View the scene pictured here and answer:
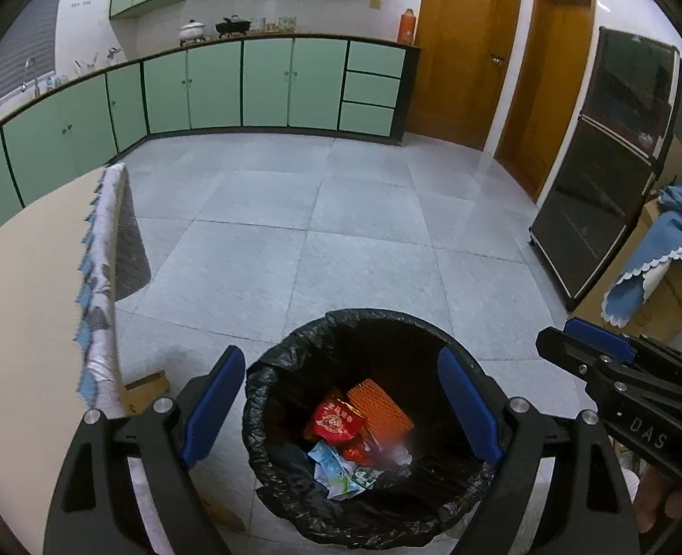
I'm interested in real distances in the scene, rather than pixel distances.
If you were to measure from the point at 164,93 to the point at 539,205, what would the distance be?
295.6 centimetres

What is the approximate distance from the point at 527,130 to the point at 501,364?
90.89 inches

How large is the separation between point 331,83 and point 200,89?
1.00 meters

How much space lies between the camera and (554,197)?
98.7 cm

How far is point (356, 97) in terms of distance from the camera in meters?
1.62

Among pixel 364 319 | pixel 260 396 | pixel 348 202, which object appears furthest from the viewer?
pixel 348 202

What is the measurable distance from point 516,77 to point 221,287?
107.41 inches

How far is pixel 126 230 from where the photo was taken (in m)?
0.38

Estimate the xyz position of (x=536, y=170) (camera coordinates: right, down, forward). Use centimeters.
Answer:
(161.0, -87.7, 175.9)

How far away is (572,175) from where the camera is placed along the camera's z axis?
852 mm

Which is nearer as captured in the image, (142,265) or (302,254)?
(142,265)

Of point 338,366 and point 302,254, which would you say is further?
point 302,254

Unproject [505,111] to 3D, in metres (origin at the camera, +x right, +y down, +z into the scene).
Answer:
(1.494, -1.511, 1.871)

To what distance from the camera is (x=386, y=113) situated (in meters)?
1.69

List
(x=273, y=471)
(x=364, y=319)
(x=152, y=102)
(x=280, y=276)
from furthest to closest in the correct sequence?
(x=152, y=102) → (x=280, y=276) → (x=364, y=319) → (x=273, y=471)

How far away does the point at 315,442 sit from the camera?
446 mm

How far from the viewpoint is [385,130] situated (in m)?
1.78

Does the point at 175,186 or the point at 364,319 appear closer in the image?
the point at 364,319

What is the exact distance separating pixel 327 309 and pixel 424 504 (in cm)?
58.5

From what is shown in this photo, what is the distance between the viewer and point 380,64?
1.43m

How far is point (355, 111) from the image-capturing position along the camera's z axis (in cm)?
169.7

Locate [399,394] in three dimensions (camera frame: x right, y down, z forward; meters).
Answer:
(0.109, 0.216, 0.477)

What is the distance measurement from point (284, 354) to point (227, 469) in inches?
14.48
